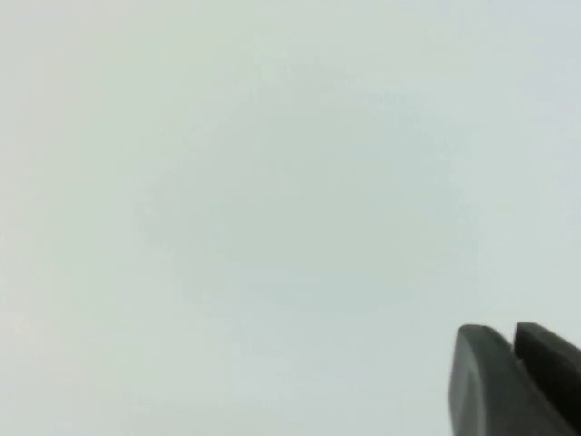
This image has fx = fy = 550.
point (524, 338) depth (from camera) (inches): 4.1
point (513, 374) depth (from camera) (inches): 3.5
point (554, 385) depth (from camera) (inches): 3.6
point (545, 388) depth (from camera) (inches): 3.7
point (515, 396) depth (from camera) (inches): 3.2
